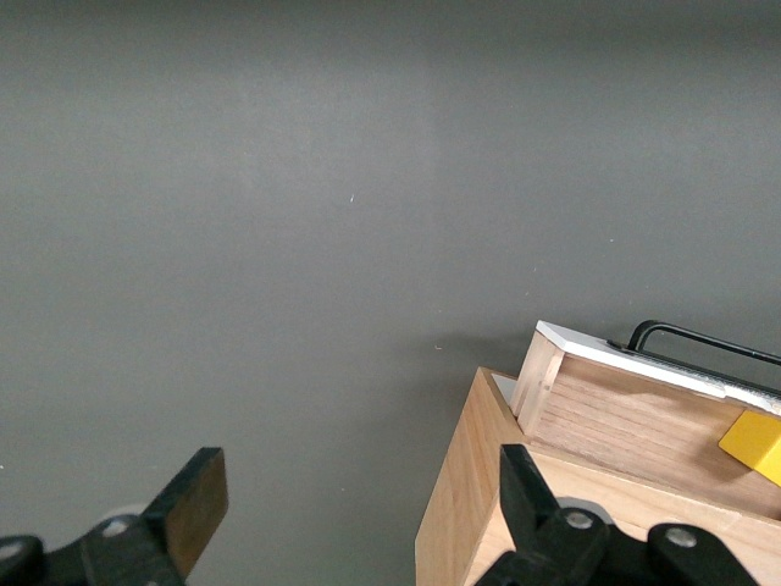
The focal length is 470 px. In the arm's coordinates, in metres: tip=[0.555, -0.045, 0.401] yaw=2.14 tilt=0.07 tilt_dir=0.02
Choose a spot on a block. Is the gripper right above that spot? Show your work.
Block: at (755, 443)
Where the gripper would land: (397, 301)
Gap right in the picture ≈ 0.329 m
Gap up in the picture ≈ -0.113 m
Picture right, in the arm's axes = (cos(yaw), sin(yaw)) = (cos(2.14), sin(2.14)) = (-0.539, 0.842)
Picture up, in the arm's axes = (-sin(yaw), cos(yaw)) = (-0.842, -0.539)
Move = gap right × picture right + gap up × picture up = 0.329 × (-0.539, 0.842) + (-0.113) × (-0.842, -0.539) = (-0.082, 0.338) m
Target = tip + move = (0.555, -0.045) + (-0.082, 0.338) = (0.473, 0.293) m
Length of the move = √((-0.082)² + 0.338²) = 0.348 m
Lined up (within 0.02 m)? 0.348 ≥ 0.02, so no
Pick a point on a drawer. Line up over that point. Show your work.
Drawer: at (636, 414)
Where the gripper would land: (397, 301)
Gap right in the picture ≈ 0.231 m
Gap up in the picture ≈ -0.095 m
Picture right, in the arm's axes = (cos(yaw), sin(yaw)) = (cos(2.14), sin(2.14)) = (-0.539, 0.842)
Picture up, in the arm's axes = (-sin(yaw), cos(yaw)) = (-0.842, -0.539)
Move = gap right × picture right + gap up × picture up = 0.231 × (-0.539, 0.842) + (-0.095) × (-0.842, -0.539) = (-0.045, 0.246) m
Target = tip + move = (0.555, -0.045) + (-0.045, 0.246) = (0.510, 0.201) m
Length of the move = √((-0.045)² + 0.246²) = 0.250 m
Lined up before the move (within 0.02 m)? 0.250 ≥ 0.02, so no
